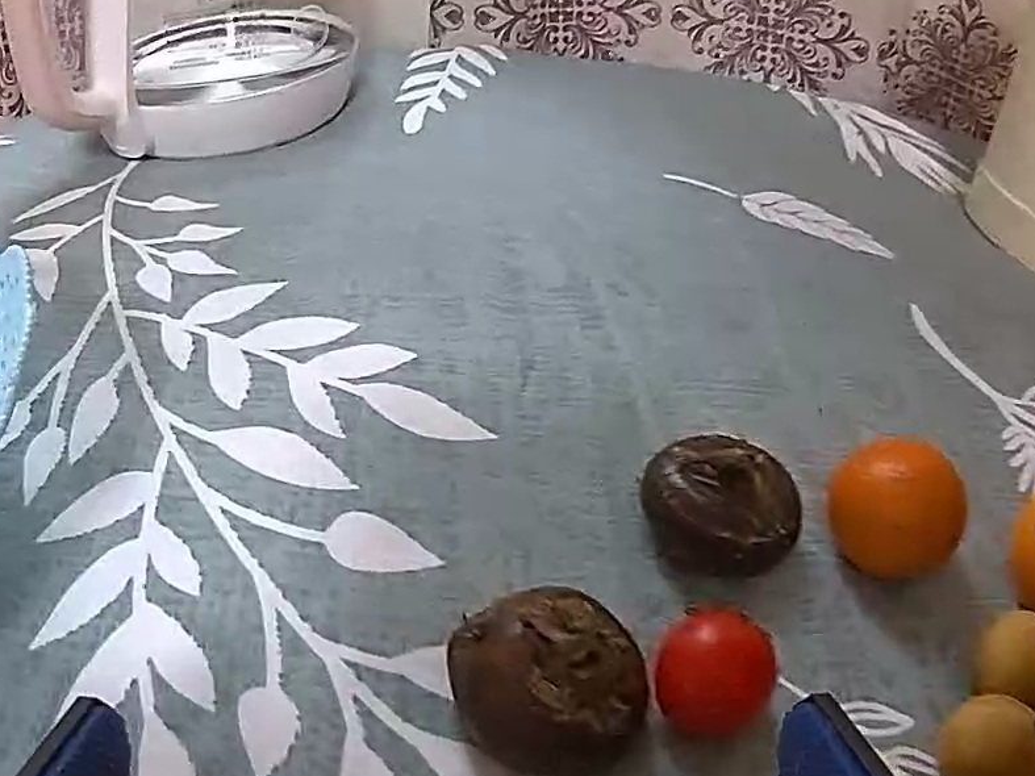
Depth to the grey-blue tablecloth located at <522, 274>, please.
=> 29.0 centimetres
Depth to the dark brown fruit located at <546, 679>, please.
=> 15.4 centimetres
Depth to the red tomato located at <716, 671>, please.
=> 15.7 centimetres
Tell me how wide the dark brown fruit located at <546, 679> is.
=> 3.9 centimetres
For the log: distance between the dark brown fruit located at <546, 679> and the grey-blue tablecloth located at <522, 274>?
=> 17.8 centimetres
